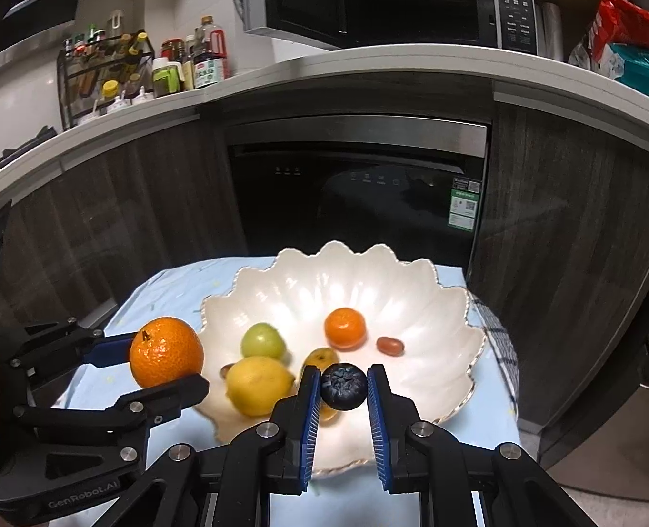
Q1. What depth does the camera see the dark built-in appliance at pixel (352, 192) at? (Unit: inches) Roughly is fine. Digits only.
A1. 21

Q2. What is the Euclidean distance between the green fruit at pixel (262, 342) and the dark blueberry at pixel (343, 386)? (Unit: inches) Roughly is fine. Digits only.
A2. 7

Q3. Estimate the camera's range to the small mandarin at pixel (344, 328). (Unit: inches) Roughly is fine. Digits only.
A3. 12

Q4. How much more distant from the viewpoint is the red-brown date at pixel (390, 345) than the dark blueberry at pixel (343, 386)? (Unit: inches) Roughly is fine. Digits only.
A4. 7

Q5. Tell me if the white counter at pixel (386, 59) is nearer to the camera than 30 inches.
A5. yes

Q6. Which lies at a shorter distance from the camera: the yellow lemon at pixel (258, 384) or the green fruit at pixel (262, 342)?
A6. yellow lemon

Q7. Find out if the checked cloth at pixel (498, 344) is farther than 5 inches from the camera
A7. yes

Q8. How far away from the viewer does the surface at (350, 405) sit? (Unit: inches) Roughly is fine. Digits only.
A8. 4

